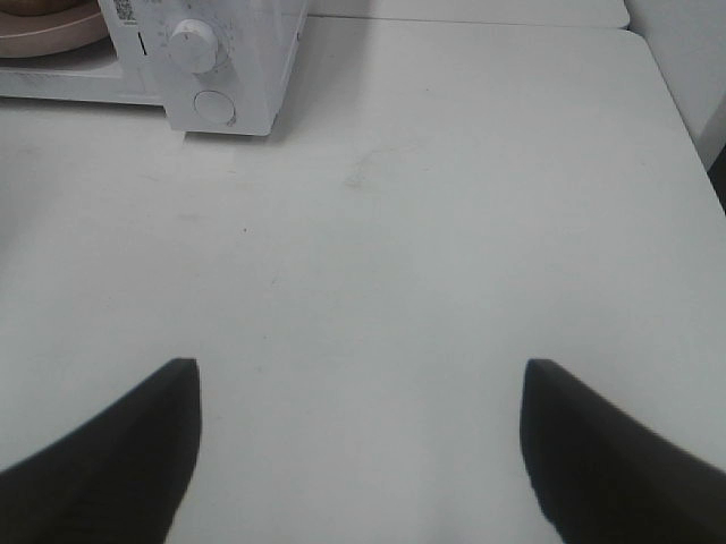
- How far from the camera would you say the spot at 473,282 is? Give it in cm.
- 43.3 centimeters
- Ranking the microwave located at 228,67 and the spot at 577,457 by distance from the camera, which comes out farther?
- the microwave located at 228,67
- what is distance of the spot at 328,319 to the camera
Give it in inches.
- 16.2 inches
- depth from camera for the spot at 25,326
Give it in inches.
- 16.1 inches
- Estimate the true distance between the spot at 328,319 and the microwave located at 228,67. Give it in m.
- 0.221 meters
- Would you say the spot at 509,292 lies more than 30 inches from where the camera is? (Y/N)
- N
